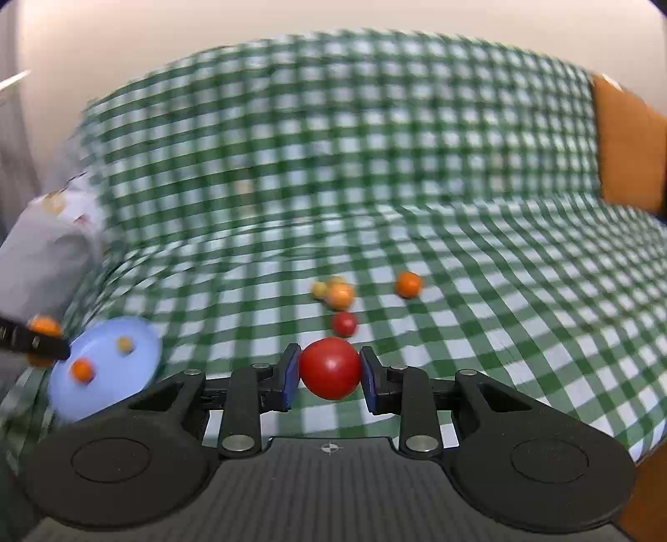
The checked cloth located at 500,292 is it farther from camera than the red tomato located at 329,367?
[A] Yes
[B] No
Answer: A
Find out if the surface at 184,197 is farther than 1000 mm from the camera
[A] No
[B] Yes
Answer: A
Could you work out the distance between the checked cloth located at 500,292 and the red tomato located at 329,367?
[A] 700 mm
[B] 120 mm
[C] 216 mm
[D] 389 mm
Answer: D
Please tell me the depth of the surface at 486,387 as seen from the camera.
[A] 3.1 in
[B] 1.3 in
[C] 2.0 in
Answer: A
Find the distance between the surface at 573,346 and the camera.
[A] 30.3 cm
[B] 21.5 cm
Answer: A
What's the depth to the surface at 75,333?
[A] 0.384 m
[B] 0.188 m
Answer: A
